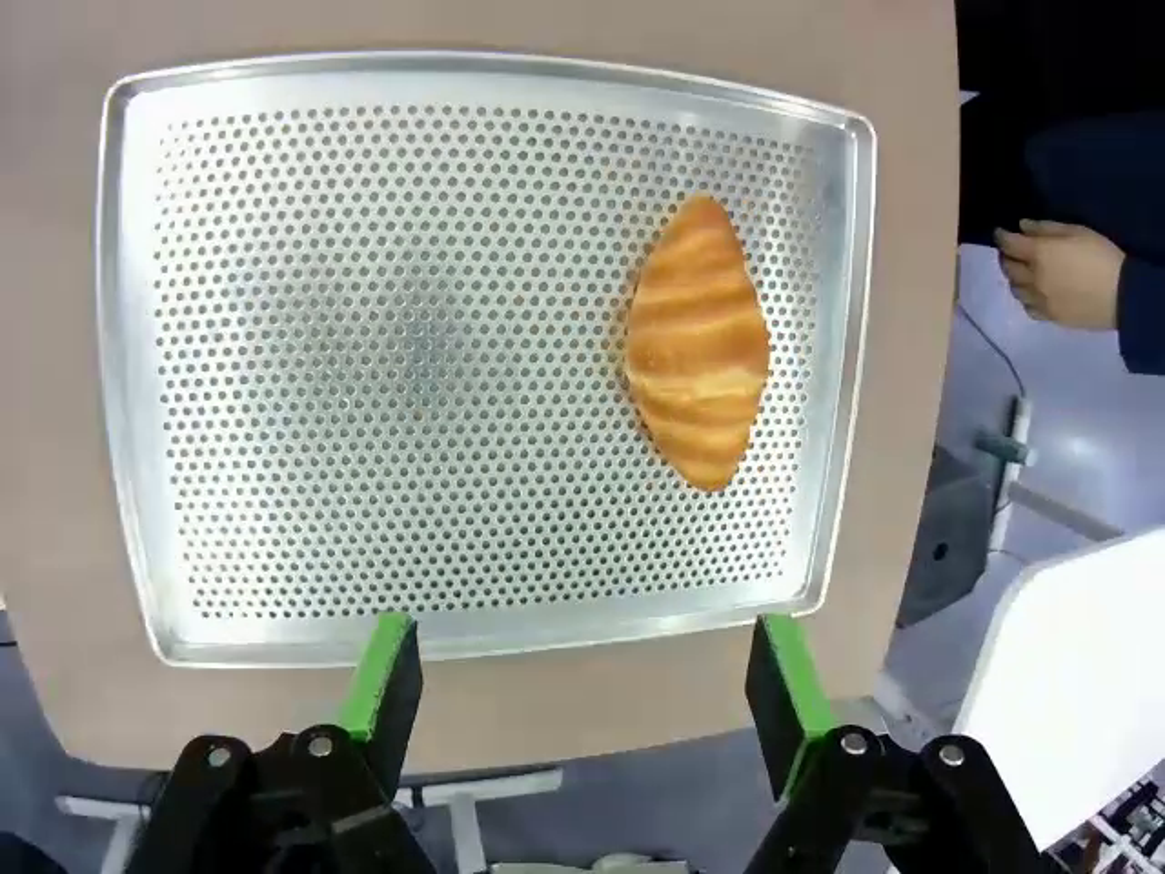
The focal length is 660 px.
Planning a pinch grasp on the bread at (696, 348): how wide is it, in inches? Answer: 2.7 in
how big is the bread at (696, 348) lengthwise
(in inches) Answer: 5.7 in
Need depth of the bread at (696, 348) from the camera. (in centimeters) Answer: 29.3 cm
